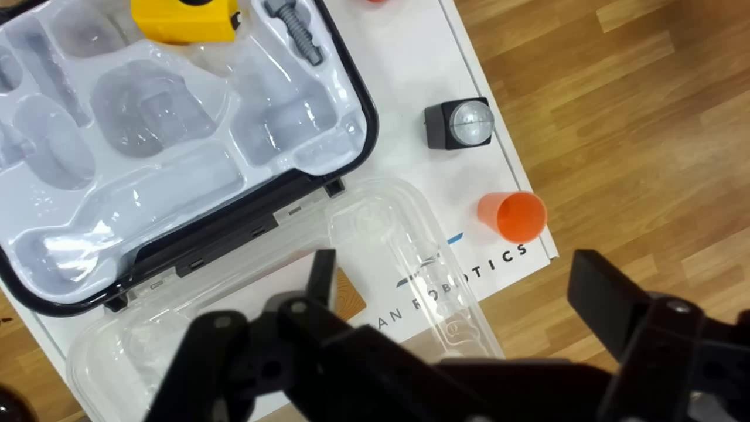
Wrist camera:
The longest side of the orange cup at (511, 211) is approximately 5.6cm.
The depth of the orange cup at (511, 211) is 33.2cm.
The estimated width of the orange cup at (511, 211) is 3.9cm.
